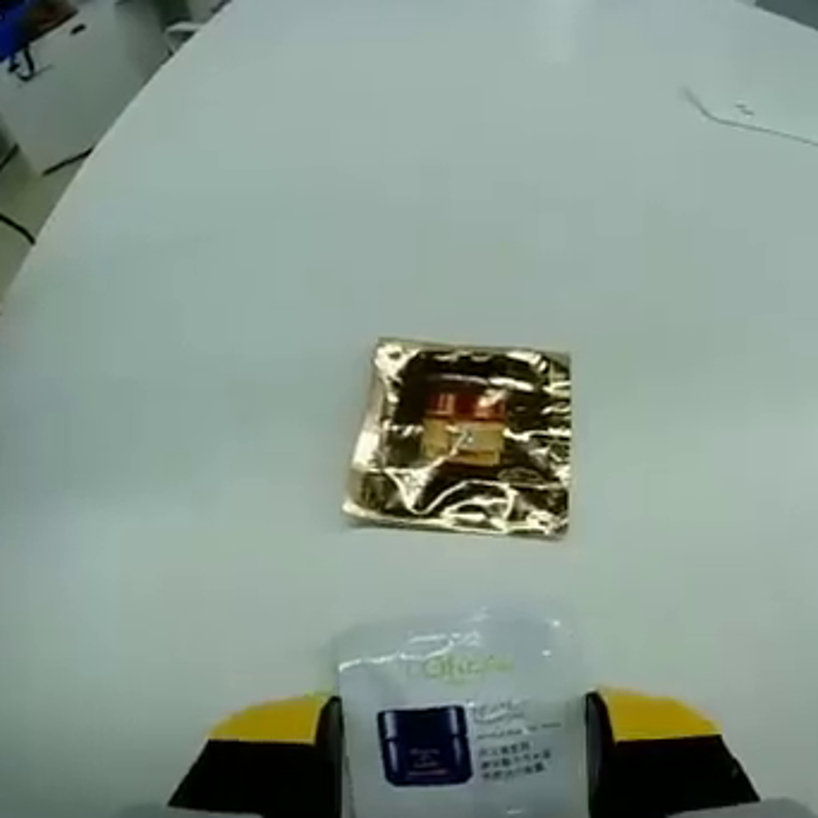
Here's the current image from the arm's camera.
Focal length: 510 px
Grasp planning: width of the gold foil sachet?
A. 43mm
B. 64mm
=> B
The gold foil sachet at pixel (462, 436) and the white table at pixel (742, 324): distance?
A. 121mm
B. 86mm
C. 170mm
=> A
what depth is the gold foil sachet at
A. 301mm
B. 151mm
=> B
